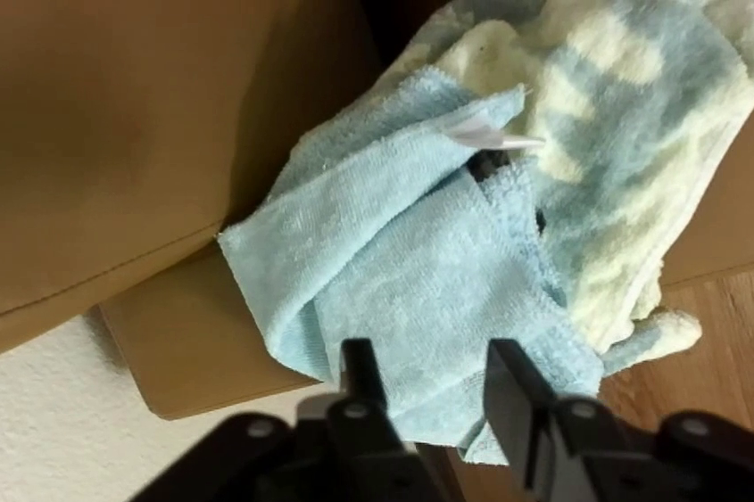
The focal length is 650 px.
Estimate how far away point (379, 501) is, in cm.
9.4
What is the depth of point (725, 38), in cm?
25.7
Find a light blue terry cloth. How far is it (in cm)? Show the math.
Position in the image: (385, 252)
Endpoints: (270, 352), (536, 231)
Apparent span = √((536 − 270)² + (352 − 231)²) = 292 px
Physical span ≈ 13.7 cm
Distance from the camera = focal length × physical span / apparent span = 650 × 13.7 / 292 = 30.5 cm
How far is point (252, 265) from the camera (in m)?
0.324
